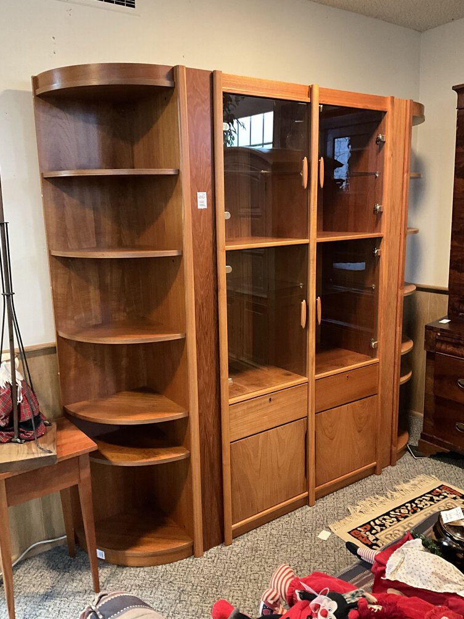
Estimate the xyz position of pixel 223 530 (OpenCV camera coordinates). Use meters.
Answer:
(-0.04, 1.02, 2.39)

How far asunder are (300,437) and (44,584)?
4.28 feet

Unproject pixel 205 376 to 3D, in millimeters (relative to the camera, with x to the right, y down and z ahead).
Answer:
(-112, 286, 2229)

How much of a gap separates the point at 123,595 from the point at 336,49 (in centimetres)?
298

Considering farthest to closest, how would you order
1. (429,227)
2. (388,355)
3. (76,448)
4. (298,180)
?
(429,227)
(388,355)
(298,180)
(76,448)

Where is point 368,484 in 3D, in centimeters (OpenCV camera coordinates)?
(75, 96, 288)

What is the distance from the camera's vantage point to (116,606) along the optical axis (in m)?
1.12

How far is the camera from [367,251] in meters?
2.79

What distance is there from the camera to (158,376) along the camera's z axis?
2.45m

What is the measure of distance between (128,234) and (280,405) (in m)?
1.07

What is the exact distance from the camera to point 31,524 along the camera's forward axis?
92.9 inches

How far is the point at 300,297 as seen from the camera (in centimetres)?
254

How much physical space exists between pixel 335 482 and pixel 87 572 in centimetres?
131

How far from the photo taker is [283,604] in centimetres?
167

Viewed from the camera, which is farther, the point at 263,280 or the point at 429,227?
the point at 429,227

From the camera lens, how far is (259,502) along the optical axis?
2499mm

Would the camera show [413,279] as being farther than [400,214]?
Yes

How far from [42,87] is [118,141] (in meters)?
0.38

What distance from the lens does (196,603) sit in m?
2.06

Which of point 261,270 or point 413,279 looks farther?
point 413,279

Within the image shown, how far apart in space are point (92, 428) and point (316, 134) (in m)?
1.71

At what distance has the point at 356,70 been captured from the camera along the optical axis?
3.16 m

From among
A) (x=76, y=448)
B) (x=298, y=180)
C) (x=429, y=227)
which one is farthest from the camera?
(x=429, y=227)
